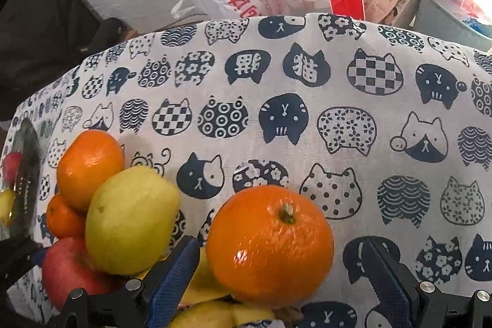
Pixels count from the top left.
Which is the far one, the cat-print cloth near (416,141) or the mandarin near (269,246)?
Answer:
The cat-print cloth
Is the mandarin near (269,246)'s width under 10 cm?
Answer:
Yes
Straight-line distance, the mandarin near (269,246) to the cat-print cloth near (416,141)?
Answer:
Around 128 mm
